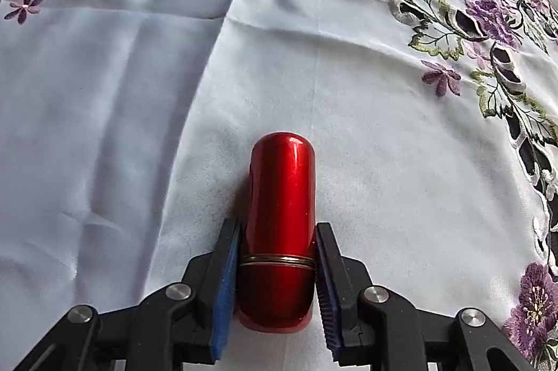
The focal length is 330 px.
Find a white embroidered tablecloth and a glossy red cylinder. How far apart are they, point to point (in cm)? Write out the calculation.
White embroidered tablecloth: at (65, 146), depth: about 12.2 cm
Glossy red cylinder: at (282, 183), depth: about 11.1 cm
Difference across the image: about 9.5 cm
Depth difference = 12.2 - 11.1 = 1.1 cm
Distance = sqrt(difference across the image^2 + depth difference^2) = sqrt(9.5^2 + 1.1^2) = 9.6 cm
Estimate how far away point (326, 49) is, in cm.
17.0
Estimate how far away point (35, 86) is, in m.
0.13
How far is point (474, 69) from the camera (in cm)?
18.9
